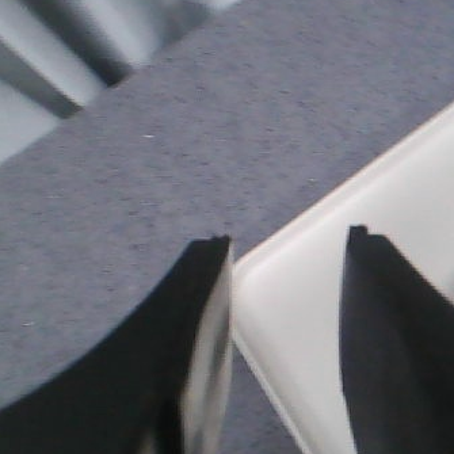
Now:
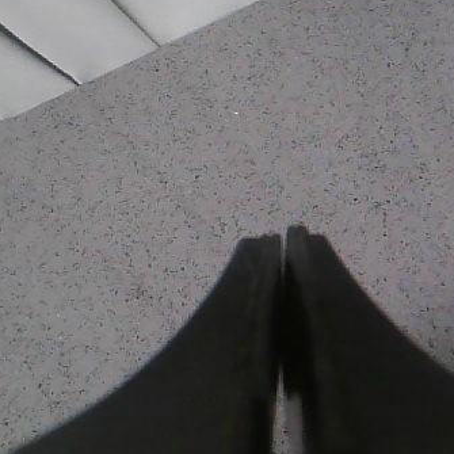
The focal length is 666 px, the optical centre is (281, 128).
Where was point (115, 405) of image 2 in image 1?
on the gripper
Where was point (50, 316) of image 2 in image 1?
out of view
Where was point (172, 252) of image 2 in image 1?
out of view
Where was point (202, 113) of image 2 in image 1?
out of view
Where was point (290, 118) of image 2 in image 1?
[26, 335]
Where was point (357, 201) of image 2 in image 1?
hidden
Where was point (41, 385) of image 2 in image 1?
out of view
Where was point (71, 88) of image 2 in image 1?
out of view
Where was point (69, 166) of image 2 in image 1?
out of view
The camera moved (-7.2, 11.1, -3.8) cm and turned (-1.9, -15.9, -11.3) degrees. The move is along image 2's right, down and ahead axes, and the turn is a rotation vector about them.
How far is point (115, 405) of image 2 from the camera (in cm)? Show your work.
Match in image 1: it moves with the camera, so can't triangulate
Estimated depth: about 6.2 cm
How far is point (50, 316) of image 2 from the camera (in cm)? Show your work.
Match in image 1: out of view, so can't triangulate
Estimated depth: about 52.7 cm
